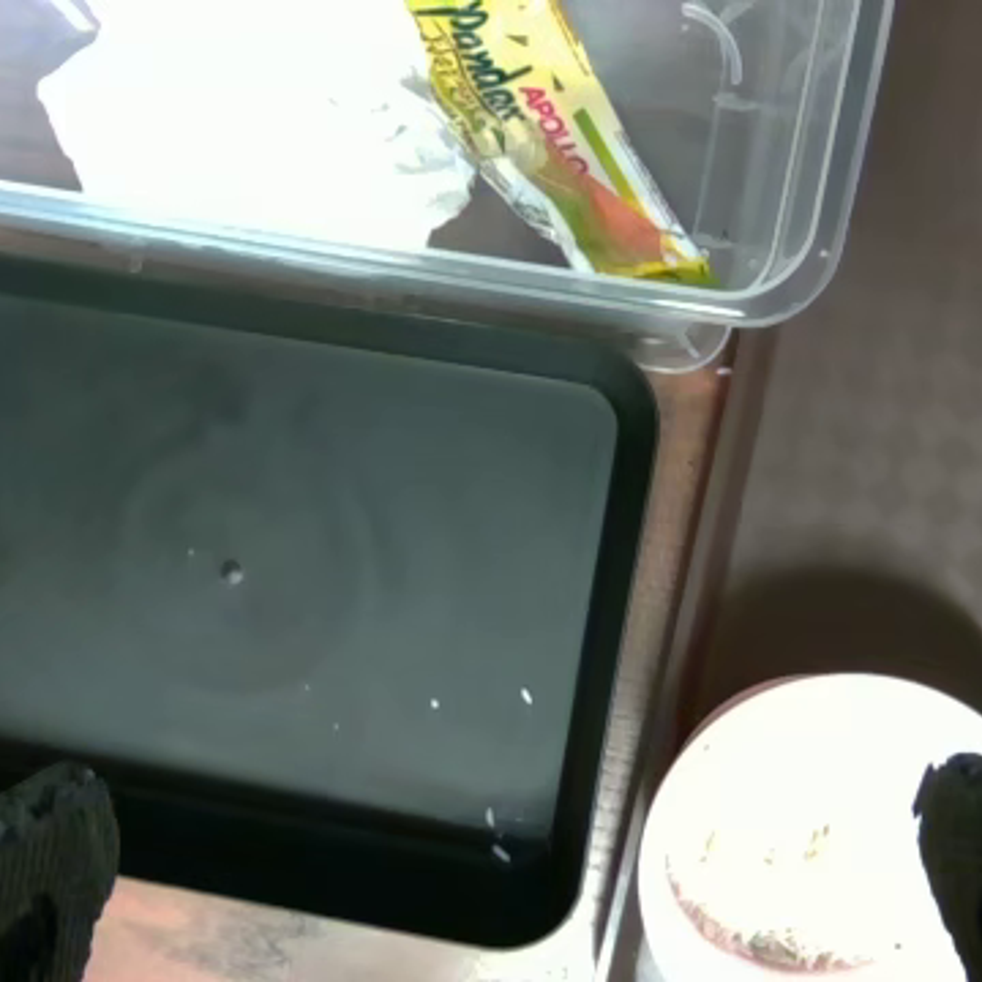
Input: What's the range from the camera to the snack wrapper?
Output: 27.6 centimeters
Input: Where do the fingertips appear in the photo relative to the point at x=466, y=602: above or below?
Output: below
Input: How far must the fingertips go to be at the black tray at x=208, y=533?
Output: 23.9 centimeters
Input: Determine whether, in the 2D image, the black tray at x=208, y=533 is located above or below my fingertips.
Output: above
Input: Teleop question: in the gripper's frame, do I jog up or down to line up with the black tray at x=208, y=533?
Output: down
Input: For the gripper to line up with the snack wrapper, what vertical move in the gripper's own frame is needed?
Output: up 6.1 centimeters
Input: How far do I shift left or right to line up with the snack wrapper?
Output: right 0.5 centimeters
